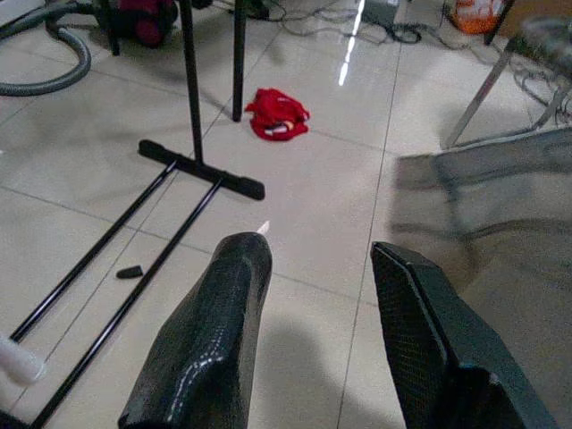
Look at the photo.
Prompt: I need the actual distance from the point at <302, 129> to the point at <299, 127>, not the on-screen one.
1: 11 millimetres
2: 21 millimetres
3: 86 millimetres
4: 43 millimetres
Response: 1

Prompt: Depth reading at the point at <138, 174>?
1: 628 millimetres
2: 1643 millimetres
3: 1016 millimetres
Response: 3

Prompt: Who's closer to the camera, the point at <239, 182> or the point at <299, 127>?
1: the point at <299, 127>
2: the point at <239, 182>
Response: 2

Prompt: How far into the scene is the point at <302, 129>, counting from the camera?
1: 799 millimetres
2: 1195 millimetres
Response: 2

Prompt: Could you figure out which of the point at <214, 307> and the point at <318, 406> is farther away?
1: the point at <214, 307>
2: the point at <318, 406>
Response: 2

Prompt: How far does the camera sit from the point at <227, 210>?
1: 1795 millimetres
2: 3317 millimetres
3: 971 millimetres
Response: 3

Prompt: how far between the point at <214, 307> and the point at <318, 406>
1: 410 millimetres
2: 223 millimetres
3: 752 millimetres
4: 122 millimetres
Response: 3

